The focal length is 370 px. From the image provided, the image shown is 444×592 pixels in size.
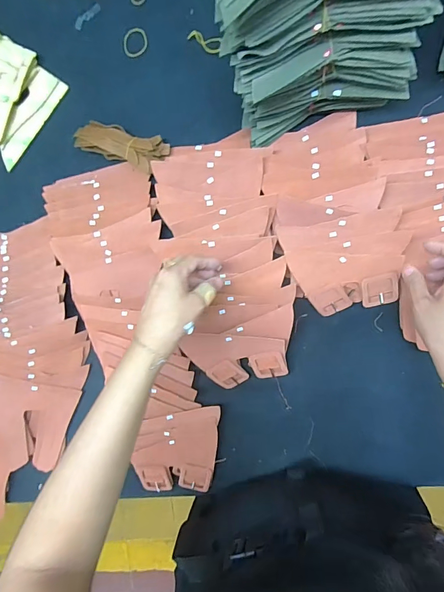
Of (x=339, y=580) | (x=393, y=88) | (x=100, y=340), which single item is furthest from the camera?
(x=100, y=340)

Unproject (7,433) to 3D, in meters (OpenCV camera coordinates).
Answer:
(-0.331, 0.212, 0.567)

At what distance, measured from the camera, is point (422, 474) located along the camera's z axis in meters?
0.487

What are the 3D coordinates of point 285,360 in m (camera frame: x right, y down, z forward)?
(0.087, 0.090, 0.508)

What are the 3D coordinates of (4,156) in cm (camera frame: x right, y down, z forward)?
(-35.4, -22.7, 59.6)

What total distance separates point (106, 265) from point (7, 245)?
190 mm

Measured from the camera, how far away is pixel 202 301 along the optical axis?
0.390 meters

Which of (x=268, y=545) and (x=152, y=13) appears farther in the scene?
(x=152, y=13)

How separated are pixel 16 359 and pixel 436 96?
0.695 meters

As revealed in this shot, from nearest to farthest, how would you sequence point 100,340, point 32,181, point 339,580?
point 339,580
point 100,340
point 32,181

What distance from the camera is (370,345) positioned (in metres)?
0.518

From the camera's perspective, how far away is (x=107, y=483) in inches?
12.83

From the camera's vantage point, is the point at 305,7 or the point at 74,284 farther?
the point at 74,284

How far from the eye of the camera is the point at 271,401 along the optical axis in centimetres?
54.3

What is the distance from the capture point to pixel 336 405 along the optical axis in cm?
52.5

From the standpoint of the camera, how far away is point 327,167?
48.4cm

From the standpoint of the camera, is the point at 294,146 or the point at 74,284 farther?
the point at 74,284

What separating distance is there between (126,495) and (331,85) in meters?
0.643

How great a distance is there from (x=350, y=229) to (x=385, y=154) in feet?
0.400

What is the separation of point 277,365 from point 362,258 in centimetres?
18.3

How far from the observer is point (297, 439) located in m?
0.539

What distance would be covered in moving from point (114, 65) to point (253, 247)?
0.376 m

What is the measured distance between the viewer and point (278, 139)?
0.521 meters
